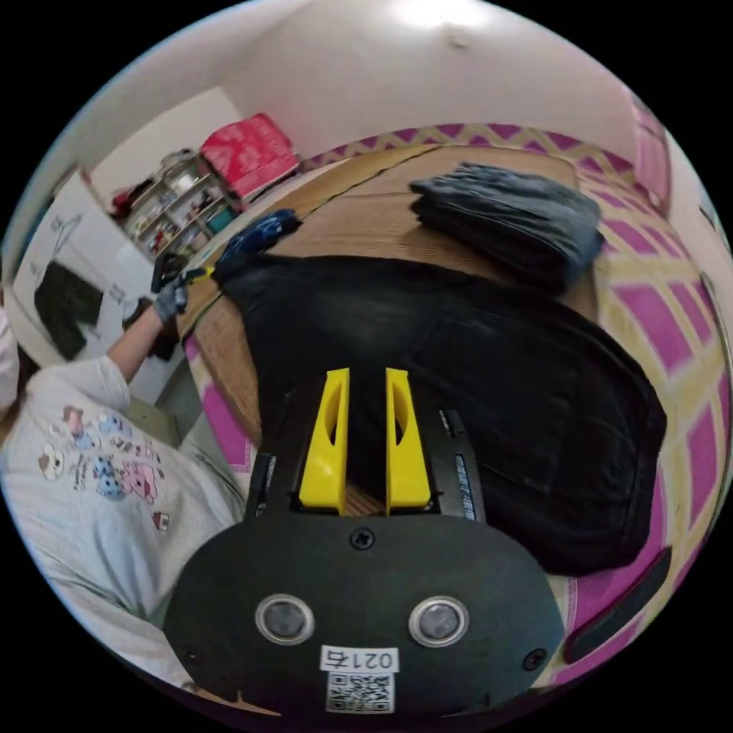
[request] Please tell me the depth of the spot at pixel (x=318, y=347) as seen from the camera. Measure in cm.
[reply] 33.4 centimeters
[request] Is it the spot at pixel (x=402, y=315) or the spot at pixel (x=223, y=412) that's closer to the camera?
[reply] the spot at pixel (x=402, y=315)
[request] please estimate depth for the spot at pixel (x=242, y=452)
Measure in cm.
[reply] 30.7 centimeters
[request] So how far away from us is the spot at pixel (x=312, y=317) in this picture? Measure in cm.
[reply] 37.8 centimeters
